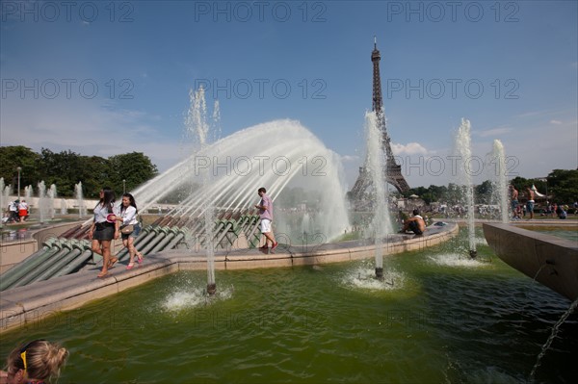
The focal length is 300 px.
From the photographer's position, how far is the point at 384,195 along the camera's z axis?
9.39 m

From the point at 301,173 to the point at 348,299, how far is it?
1286cm

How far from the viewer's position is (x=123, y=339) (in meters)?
4.34

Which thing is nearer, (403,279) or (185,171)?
(403,279)

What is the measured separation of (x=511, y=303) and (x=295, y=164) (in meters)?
12.4

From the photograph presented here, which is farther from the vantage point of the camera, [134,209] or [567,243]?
[134,209]

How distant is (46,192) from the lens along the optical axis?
60.1 m

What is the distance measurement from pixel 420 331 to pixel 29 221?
3167 cm

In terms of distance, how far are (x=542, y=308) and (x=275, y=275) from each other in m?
5.50

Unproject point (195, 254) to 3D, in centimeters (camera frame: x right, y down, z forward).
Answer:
(-267, 178, 848)

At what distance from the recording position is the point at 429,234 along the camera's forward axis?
1302cm

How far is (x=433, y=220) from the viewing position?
2536 cm

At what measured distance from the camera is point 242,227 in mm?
12664

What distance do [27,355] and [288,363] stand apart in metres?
2.69

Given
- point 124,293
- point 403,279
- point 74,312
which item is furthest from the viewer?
point 403,279

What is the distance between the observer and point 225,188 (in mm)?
14555

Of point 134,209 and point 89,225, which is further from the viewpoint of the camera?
point 89,225

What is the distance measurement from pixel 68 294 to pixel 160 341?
232 cm

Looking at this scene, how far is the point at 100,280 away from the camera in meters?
5.99

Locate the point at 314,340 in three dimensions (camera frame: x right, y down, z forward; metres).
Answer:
(0.37, 2.16, 4.34)

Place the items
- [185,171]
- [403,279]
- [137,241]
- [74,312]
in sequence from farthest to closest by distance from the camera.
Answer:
[185,171], [137,241], [403,279], [74,312]

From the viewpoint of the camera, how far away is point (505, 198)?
17547mm

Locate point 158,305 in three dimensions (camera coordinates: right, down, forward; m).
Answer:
(-2.46, 2.14, 5.61)
